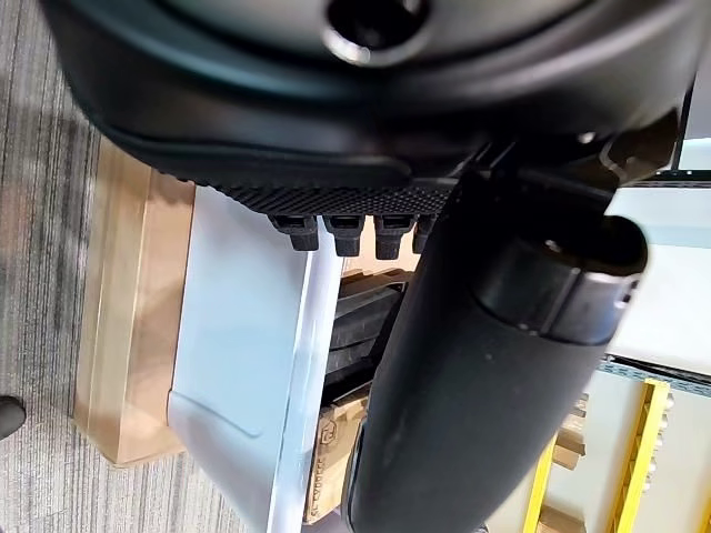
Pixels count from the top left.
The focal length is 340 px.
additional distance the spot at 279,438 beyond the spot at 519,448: 23 cm
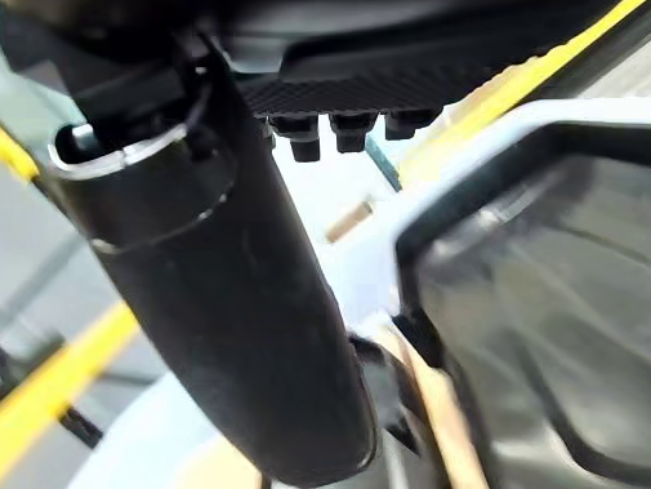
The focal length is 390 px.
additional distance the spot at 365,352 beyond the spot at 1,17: 17 cm
